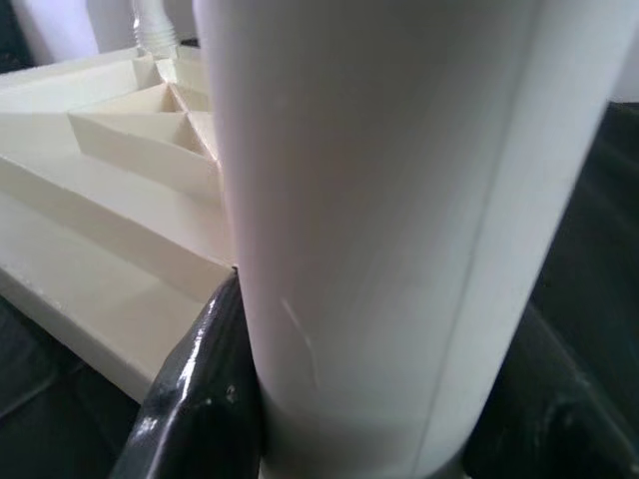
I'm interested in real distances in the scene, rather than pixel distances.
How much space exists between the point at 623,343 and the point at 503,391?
155mm

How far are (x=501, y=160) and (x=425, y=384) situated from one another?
30 mm

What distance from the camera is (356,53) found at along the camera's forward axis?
0.043 meters

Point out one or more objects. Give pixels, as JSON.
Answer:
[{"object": "leg", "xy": [380, 219]}]

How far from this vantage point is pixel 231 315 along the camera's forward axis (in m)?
0.065

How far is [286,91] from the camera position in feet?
0.156

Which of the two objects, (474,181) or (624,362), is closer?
(474,181)

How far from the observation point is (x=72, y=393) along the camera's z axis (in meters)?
0.160

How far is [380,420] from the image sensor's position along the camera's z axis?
5.5 centimetres

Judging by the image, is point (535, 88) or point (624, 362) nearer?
point (535, 88)

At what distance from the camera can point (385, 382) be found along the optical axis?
5.3 centimetres

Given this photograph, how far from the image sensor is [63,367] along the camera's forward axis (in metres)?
0.168

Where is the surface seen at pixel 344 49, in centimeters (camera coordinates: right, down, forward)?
(0.3, -2.0, 4.3)

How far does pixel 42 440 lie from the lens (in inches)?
5.73

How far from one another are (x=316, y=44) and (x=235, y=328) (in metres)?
0.043

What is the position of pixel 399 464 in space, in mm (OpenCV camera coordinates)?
(12, 34, 59)

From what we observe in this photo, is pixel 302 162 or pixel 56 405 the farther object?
pixel 56 405
